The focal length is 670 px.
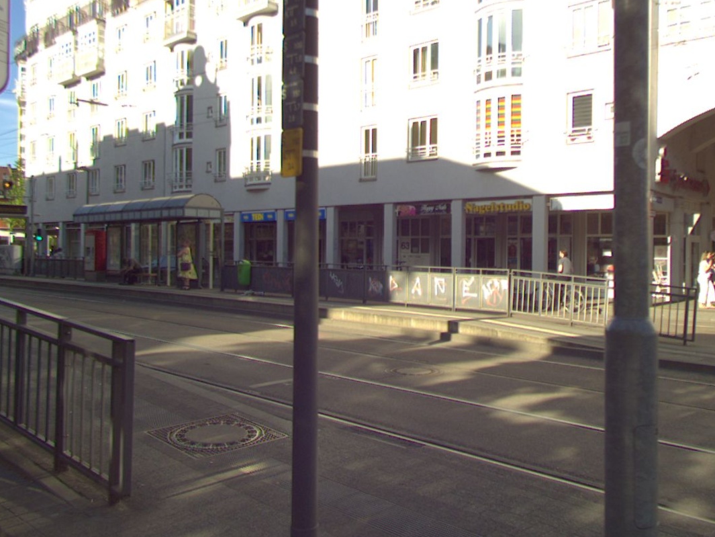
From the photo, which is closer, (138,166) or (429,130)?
(429,130)

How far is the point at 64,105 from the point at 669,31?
165ft

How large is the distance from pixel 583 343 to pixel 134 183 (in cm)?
3429

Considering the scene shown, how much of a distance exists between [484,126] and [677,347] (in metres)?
13.7

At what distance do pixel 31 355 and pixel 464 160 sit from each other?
1809cm

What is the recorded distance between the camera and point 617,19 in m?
1.99

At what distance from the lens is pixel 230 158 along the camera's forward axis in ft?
110

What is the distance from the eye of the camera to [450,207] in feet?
79.8

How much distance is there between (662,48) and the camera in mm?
1946

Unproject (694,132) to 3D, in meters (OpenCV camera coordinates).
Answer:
(11.28, -4.40, 21.74)

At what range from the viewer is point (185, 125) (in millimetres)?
35990

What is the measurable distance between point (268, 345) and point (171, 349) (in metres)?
1.56

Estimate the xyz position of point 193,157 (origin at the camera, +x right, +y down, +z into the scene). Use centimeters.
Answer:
(-858, -570, 3568)

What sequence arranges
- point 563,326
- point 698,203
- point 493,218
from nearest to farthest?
point 563,326 → point 698,203 → point 493,218

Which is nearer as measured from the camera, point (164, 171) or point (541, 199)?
point (541, 199)

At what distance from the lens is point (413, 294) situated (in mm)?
15448

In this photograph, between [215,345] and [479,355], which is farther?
[215,345]

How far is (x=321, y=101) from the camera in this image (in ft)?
9.61

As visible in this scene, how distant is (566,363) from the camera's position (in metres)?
9.70

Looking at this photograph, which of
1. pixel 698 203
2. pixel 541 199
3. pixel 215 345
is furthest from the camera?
pixel 698 203

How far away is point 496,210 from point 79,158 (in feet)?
106

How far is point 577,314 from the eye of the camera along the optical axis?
780 inches

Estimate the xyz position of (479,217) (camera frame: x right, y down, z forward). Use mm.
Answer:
(4626, -1857, 24968)
